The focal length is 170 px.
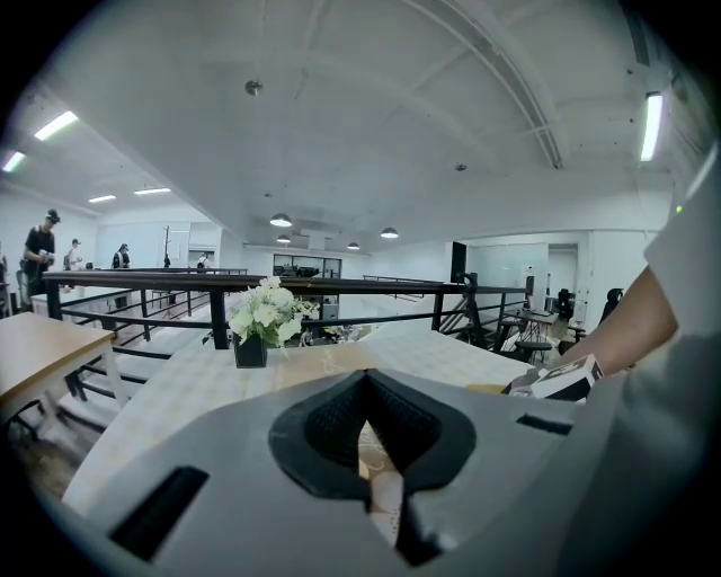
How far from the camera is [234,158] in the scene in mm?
2324

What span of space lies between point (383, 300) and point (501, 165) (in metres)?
5.25

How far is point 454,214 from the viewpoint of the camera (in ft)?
12.65

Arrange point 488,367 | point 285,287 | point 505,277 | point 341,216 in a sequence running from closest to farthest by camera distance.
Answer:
point 488,367
point 285,287
point 505,277
point 341,216

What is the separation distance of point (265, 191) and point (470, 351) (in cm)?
505.3

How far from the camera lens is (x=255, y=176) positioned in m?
3.08

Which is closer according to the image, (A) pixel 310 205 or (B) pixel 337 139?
(B) pixel 337 139

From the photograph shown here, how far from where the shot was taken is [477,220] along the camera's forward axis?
11.208ft

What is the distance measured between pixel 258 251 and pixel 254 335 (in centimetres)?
678.7

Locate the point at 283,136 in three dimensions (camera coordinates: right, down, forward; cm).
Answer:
(-136.8, -257.3, 221.9)

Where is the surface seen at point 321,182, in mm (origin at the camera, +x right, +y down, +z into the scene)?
(-983, -2494, 3662)

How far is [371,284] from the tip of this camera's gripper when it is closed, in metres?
0.83

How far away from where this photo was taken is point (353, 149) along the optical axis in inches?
106.64

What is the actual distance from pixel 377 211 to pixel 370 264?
2451 mm

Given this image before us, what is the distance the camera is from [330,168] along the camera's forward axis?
3221 mm

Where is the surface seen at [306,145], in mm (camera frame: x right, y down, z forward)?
(-1019, -2568, 2522)

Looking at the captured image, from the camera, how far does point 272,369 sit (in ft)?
1.44

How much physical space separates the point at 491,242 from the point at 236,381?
5.97 m

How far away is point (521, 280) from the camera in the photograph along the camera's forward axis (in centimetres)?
356.2

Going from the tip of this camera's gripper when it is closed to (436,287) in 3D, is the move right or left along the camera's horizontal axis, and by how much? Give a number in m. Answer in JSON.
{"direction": "right", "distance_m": 0.533}

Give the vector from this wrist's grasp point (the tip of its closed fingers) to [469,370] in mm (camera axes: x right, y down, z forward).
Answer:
(359, 239, 384)

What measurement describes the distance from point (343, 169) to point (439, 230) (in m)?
2.95

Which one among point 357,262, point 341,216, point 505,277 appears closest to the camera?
point 505,277

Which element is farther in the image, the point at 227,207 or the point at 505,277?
the point at 505,277

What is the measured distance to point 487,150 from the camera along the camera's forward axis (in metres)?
2.26

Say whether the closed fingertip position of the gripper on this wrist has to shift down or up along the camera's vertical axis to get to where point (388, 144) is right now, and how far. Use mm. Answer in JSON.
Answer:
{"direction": "up", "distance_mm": 2640}

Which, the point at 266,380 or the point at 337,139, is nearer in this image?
the point at 266,380
